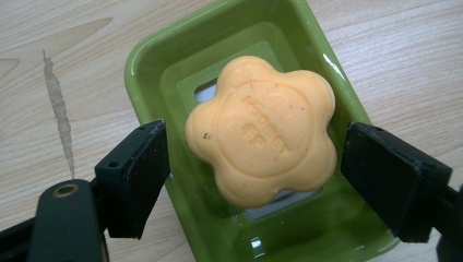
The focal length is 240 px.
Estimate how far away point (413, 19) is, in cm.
13.3
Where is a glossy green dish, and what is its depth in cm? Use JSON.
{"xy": [329, 228], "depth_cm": 11.6}
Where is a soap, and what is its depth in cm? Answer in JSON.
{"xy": [256, 134], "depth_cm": 9.4}
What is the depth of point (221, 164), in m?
0.096
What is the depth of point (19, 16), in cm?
17.1
